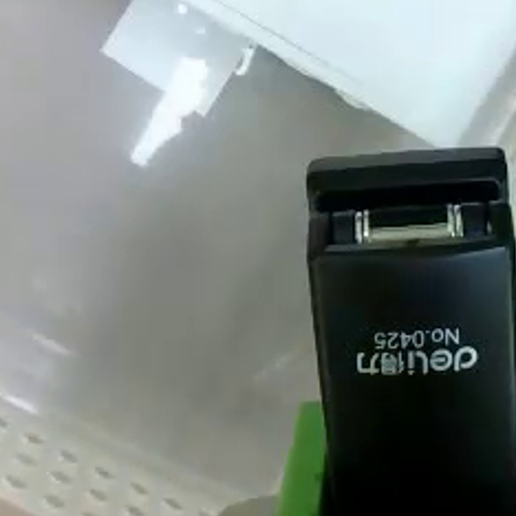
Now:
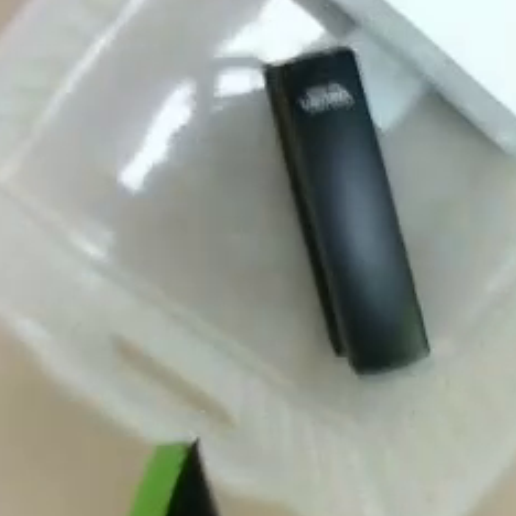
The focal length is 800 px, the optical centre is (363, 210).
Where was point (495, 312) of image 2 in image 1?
hidden
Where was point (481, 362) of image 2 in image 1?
hidden
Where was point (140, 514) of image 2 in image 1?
on the gripper
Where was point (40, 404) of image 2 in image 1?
out of view
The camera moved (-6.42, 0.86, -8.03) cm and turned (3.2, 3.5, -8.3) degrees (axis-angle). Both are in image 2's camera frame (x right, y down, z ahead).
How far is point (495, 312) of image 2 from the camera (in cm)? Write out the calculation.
Match in image 1: hidden, so can't triangulate
Depth by eye ≈ 32.4 cm
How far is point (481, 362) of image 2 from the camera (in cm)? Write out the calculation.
Match in image 1: hidden, so can't triangulate
Depth by eye ≈ 30.9 cm
